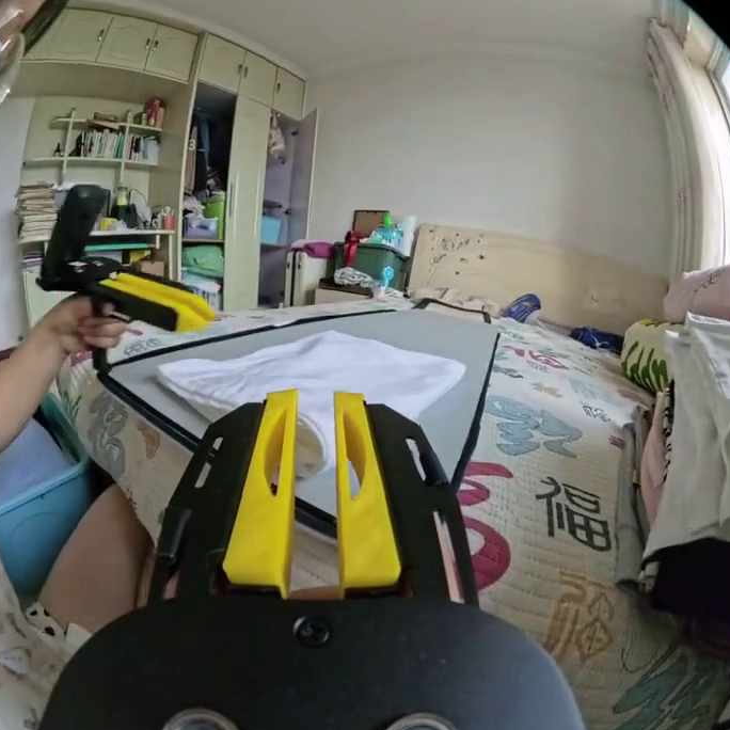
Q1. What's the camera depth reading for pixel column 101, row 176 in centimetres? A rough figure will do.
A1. about 178 cm

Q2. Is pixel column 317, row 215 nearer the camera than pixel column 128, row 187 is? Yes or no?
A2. no

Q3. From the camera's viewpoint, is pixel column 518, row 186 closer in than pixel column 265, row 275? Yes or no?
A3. yes

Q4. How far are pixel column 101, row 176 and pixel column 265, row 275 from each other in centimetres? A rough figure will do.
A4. about 212 cm

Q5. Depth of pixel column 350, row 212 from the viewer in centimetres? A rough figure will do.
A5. about 303 cm

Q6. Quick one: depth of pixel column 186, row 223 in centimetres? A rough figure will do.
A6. about 228 cm

